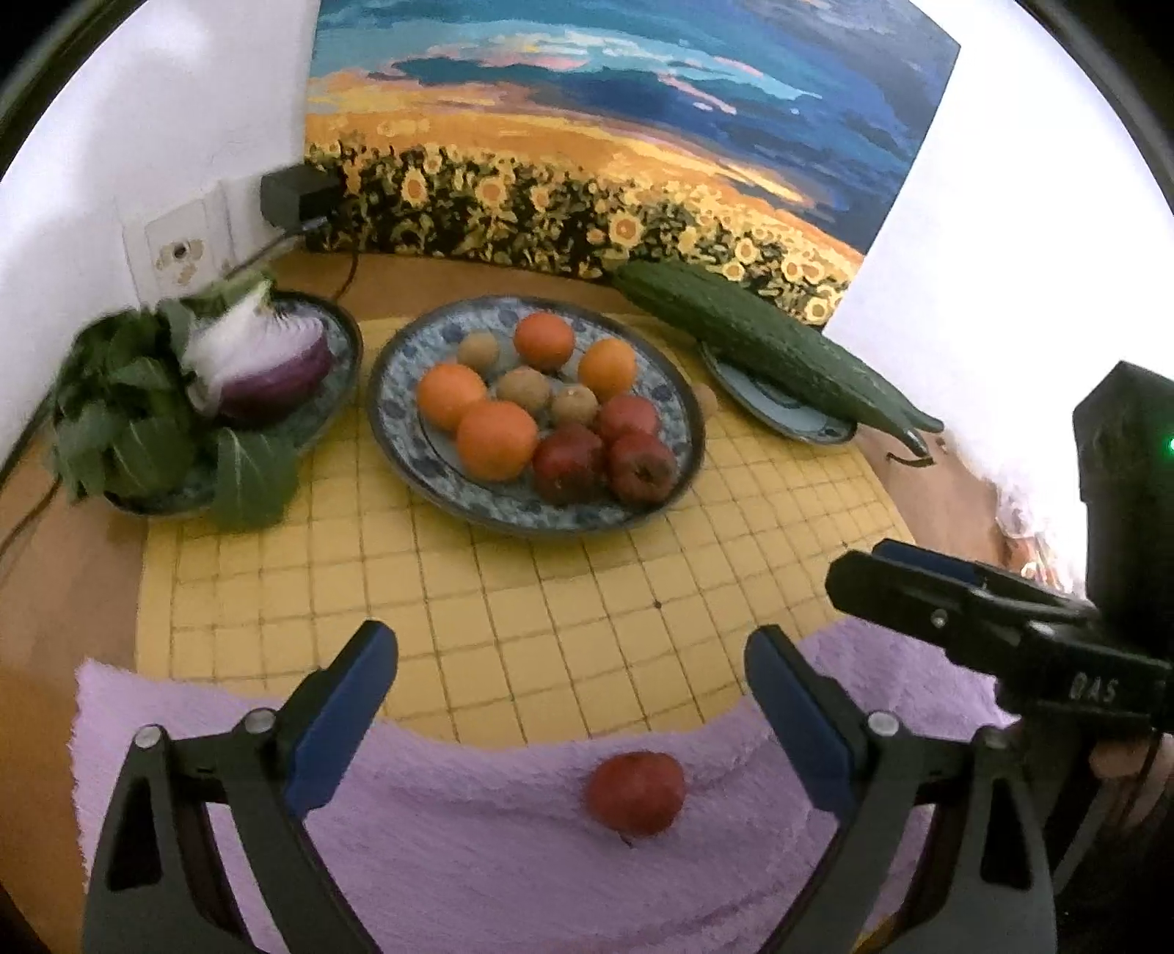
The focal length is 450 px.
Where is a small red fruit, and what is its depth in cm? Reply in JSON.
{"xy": [629, 412], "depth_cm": 21.1}
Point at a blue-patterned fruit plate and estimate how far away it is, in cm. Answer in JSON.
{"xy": [413, 445], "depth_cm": 19.9}
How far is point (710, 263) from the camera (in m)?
0.332
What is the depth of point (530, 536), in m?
0.174
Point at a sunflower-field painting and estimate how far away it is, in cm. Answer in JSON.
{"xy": [748, 140], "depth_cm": 23.9}
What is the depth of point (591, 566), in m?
0.196
